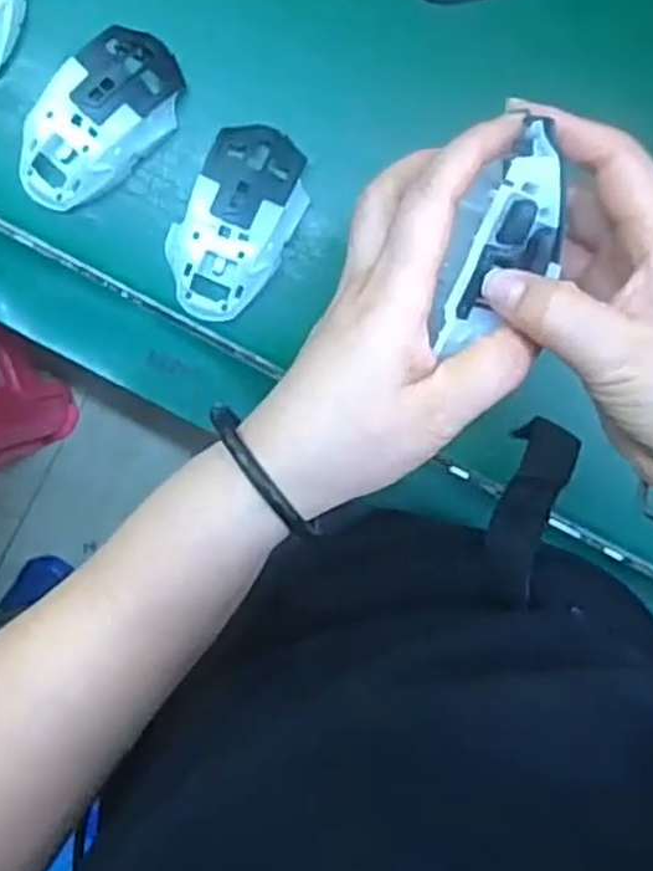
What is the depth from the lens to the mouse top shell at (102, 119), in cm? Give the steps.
Edge pixels: (23, 191), (167, 47)
Actual span across the view ≈ 12.1 cm
Span in the image = √((167 − 23)² + (191 − 47)²) = 204 px
Focal length ≈ 840 px
Depth = focal length × actual span ÷ span in the image = 840 × 12.1 ÷ 204 = 49.8 cm
